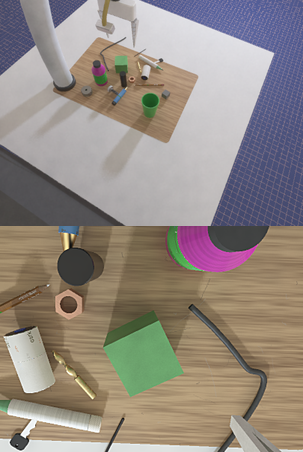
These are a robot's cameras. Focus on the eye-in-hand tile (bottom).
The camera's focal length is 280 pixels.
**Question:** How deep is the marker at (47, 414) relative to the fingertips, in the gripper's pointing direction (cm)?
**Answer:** 16.9

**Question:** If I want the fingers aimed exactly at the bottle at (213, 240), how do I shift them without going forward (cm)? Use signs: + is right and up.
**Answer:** (+6.2, +7.0)

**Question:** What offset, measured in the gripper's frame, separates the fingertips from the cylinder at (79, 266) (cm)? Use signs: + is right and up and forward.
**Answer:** (-2.1, +5.5, +10.6)

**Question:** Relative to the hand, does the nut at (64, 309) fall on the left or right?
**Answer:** left

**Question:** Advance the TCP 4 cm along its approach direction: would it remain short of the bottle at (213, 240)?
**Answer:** Yes.

